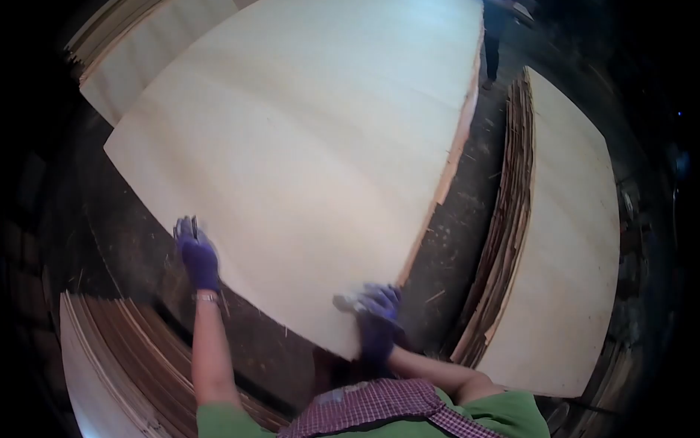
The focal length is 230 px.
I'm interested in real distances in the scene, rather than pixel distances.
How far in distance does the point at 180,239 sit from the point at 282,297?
0.854 feet

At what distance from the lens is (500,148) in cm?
156.0

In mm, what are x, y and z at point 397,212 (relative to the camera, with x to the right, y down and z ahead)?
(94, -12, 443)

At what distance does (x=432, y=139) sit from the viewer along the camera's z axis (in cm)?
54.2

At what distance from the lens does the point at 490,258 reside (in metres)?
1.074

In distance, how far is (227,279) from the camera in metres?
0.402

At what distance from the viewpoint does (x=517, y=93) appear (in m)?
1.358

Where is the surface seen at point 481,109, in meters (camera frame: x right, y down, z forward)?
(1.248, -1.009, 1.715)

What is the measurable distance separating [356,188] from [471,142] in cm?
164.7

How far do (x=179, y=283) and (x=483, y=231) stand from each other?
2.180 metres

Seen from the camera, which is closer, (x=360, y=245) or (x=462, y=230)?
(x=360, y=245)

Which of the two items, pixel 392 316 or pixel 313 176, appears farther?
pixel 313 176

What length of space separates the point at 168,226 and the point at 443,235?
1.415 m

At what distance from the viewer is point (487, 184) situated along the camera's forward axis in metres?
1.471

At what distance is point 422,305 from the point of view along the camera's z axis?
1353mm

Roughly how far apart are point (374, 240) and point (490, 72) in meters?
2.525

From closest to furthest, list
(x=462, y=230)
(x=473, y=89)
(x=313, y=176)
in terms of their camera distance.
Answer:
(x=313, y=176)
(x=473, y=89)
(x=462, y=230)

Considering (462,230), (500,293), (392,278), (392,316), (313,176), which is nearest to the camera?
(392,316)

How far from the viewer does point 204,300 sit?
352 millimetres

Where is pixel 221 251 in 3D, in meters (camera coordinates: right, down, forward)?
(-0.265, 0.069, 0.416)

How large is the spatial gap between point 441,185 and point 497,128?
1.769 meters

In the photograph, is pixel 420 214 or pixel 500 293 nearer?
pixel 420 214

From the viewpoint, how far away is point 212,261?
394 millimetres
